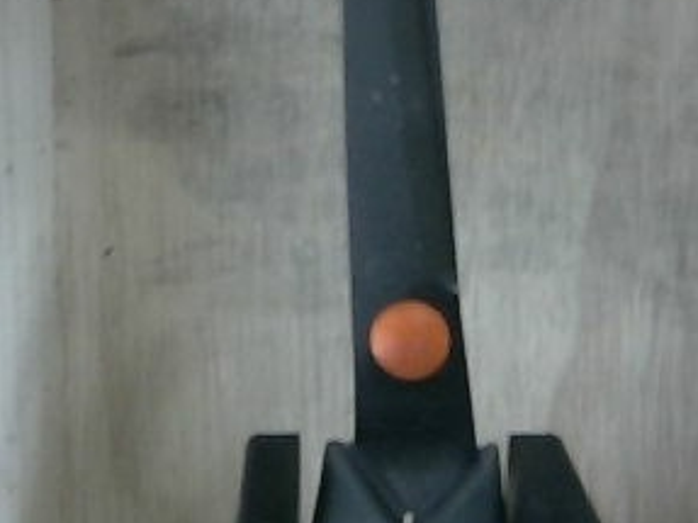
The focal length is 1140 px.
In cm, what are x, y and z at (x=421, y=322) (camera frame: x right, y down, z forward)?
(1.0, 0.8, 15.0)

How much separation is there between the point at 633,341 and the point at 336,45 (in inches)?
3.35

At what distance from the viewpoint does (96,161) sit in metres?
0.236

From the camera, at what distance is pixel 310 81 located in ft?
0.751

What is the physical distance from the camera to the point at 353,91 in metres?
0.151

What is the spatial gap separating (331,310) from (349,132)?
0.299ft

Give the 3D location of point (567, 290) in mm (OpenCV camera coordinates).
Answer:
(44, 6, 232)

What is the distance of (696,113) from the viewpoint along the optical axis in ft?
0.732

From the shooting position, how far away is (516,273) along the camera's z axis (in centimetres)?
23.2

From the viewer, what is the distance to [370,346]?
0.499 feet

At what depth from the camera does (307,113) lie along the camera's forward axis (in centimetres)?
23.0

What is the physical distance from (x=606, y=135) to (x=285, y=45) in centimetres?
6.7

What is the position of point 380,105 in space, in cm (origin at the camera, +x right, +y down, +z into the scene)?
(0.4, -2.1, 15.0)

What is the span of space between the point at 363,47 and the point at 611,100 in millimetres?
88

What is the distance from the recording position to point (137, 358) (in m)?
0.244

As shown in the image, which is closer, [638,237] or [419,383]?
[419,383]

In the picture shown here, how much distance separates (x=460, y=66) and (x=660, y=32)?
1.54 inches

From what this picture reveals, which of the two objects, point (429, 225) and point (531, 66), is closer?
point (429, 225)

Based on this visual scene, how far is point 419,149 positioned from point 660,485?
122mm

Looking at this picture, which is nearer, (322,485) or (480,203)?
(322,485)

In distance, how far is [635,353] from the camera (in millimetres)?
234
